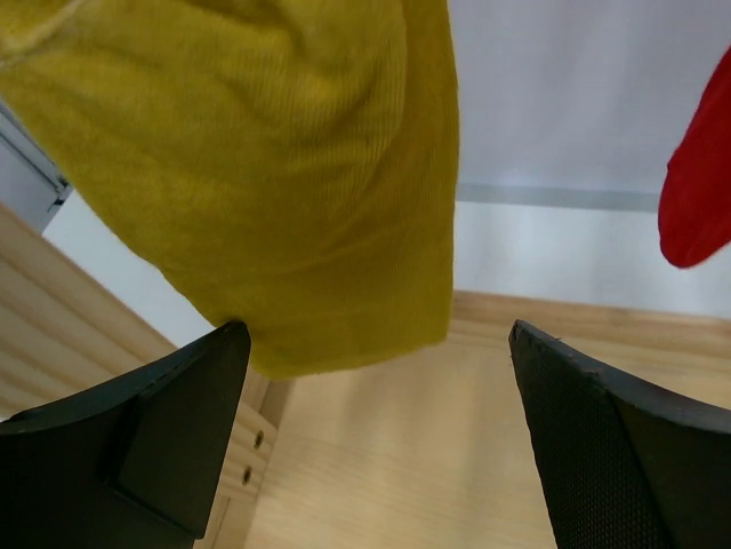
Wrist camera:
Operator: Which is closer to the camera if you compare point (615,443) and point (568,81)?
Robot: Point (615,443)
Operator: Given 0.1 m, is point (618,347) nearer the camera than that?
Robot: No
Operator: In this image, which is closer: point (282,335) or point (374,102)?
Robot: Point (374,102)
Operator: Tell me if point (517,420) is nearer to the camera than 0.2 m.
Robot: No
Operator: What's the depth to point (505,36)? I need it in m.
Robot: 0.296 m
